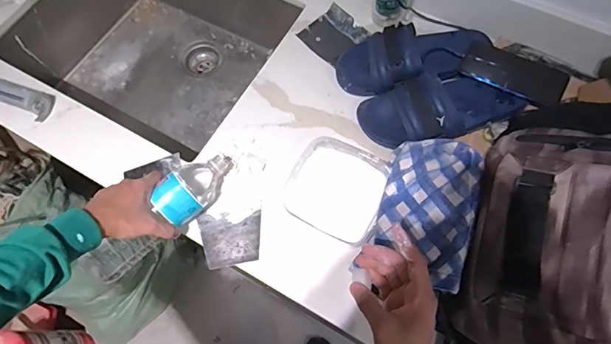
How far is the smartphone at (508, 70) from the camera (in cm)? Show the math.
Edges: (466, 53), (563, 94)
Real span across the view ≈ 18.1 cm
Span in the image = √((563 - 466)² + (94 - 53)²) = 105 px
Focal length ≈ 410 px
Distance from the camera = focal length · real span / span in the image = 410 · 18.1 / 105 = 70.7 cm
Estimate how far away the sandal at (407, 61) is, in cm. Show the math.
Edges: (337, 80), (485, 34)
Real span across the view ≈ 27.9 cm
Span in the image = √((485 - 337)² + (80 - 34)²) = 155 px
Distance from the camera = focal length · real span / span in the image = 410 · 27.9 / 155 = 73.8 cm
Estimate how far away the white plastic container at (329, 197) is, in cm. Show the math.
Edges: (291, 171), (378, 208)
Real span across the view ≈ 15.3 cm
Span in the image = √((378 - 291)² + (208 - 171)²) = 95 px
Distance from the camera = focal length · real span / span in the image = 410 · 15.3 / 95 = 66.0 cm
